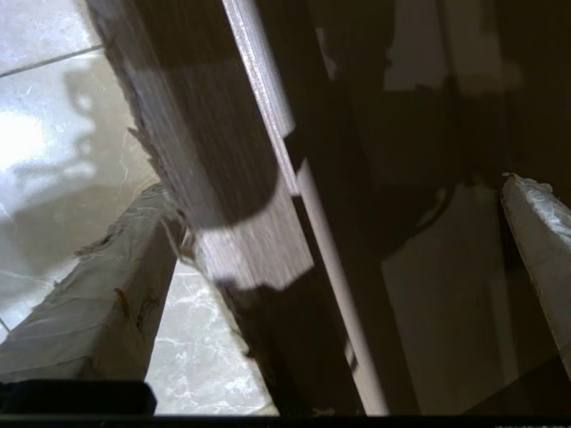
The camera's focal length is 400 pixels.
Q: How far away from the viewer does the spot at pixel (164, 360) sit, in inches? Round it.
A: 22 inches or so.
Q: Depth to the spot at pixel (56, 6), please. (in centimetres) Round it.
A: It's 43 centimetres away.
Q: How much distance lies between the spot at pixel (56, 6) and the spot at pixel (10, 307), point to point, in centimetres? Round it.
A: About 34 centimetres apart.
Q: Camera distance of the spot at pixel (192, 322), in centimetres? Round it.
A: Its depth is about 57 centimetres.
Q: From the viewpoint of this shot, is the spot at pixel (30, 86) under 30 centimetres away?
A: Nope.
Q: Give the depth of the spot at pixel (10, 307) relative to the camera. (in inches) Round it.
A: Depth: 20 inches.
